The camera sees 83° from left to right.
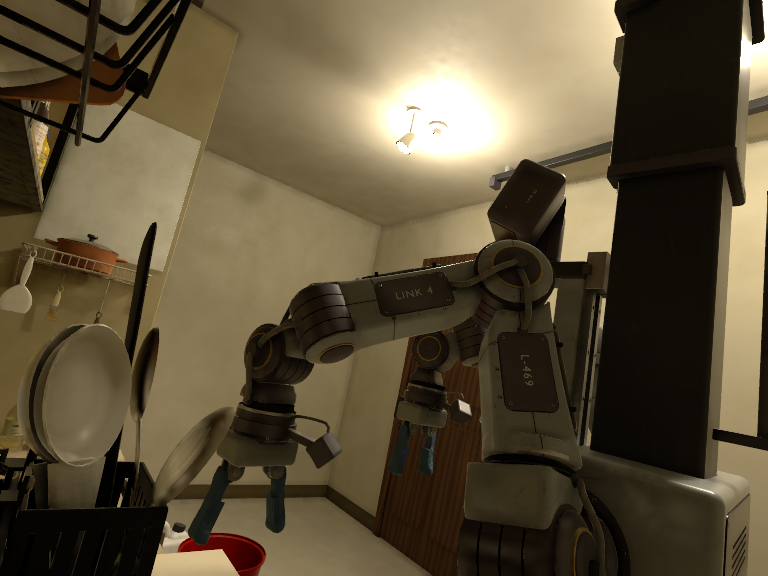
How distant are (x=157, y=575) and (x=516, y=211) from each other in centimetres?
70.0

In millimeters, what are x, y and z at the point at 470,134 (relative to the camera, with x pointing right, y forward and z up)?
(471, 2371, 835)

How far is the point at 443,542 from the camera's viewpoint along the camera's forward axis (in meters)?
2.677

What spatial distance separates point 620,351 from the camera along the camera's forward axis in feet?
1.658

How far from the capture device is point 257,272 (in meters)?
3.482

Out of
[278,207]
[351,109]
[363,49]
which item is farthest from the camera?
[278,207]

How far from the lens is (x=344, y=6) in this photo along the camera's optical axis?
1682 millimetres

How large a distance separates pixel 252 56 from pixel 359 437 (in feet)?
9.354

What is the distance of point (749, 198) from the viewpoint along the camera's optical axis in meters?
1.921

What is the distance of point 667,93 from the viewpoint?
537mm

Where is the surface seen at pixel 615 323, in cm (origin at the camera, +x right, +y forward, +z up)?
(27.5, 51.7, -4.2)

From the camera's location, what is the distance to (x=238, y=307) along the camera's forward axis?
3.384 metres

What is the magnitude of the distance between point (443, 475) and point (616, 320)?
258.0 cm

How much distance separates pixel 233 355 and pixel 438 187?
6.543 feet

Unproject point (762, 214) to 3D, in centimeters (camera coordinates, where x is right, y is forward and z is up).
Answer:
(162.3, 186.9, 31.5)

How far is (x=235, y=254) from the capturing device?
338.0 cm

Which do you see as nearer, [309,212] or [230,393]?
[230,393]

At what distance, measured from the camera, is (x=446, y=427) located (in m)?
2.909

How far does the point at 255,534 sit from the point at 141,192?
7.303 ft

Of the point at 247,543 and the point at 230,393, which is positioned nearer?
the point at 247,543

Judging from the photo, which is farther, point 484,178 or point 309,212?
point 309,212

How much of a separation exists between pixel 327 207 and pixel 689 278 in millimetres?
3573

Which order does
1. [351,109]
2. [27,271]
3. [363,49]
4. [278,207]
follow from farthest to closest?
[278,207] > [351,109] > [363,49] > [27,271]
